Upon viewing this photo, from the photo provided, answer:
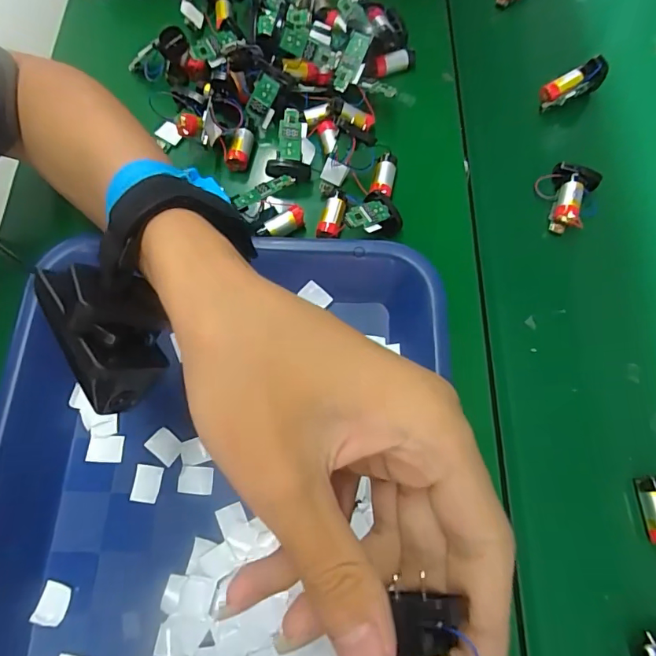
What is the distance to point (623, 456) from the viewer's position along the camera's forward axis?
11.22 inches

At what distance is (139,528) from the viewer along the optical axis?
10.00 inches

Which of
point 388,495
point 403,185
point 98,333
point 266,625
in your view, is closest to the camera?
point 388,495

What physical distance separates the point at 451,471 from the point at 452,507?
12mm

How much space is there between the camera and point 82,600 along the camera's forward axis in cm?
24.2

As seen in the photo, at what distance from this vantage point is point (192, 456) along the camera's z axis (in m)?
0.264

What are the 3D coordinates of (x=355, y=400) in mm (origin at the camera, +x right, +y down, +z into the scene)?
(8, 20, 125)

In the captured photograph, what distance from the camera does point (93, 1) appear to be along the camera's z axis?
0.438 metres

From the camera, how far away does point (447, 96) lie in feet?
1.236

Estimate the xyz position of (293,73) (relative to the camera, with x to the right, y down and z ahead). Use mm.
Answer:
(-27, -199, 352)

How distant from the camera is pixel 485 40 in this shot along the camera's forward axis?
42.9cm

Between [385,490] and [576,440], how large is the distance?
8.08 inches

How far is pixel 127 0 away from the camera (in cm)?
42.9

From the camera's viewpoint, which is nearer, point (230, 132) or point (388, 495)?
point (388, 495)

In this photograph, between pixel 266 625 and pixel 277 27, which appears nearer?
pixel 266 625

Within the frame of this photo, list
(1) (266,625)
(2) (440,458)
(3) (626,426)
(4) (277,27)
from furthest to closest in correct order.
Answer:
(4) (277,27)
(3) (626,426)
(1) (266,625)
(2) (440,458)

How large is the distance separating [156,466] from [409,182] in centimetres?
32.7

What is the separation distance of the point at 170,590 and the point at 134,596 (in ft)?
0.063

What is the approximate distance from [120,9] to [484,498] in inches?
21.15

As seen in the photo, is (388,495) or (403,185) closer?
(388,495)

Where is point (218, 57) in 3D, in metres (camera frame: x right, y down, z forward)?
(-0.085, -0.209, 0.348)

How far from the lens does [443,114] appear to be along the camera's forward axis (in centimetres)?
38.6

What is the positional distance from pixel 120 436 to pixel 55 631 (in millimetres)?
102
